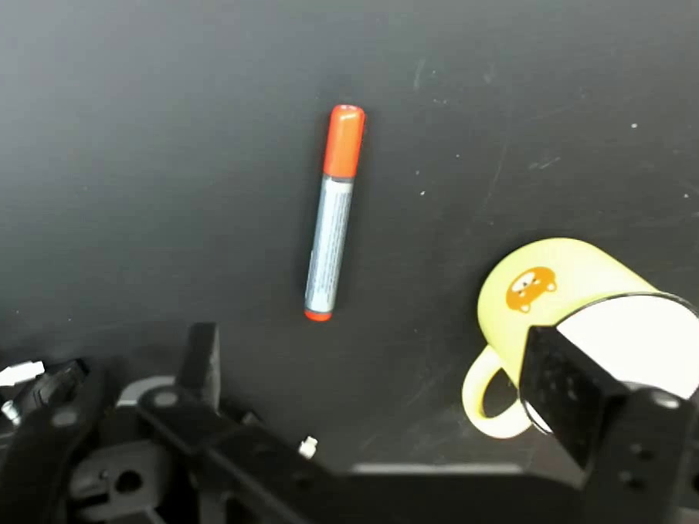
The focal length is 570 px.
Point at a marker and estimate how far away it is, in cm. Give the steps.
Location: (333, 214)
Edges: (316, 321), (350, 105)
Apparent size = sqrt((350 - 316)^2 + (321 - 105)^2) = 219 px
Physical size ≈ 13.1 cm
Depth = focal length * physical size / apparent size = 570 * 13.1 / 219 = 34.1 cm
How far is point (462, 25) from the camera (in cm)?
29.7
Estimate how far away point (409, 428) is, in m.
0.42
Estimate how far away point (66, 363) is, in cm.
38.3
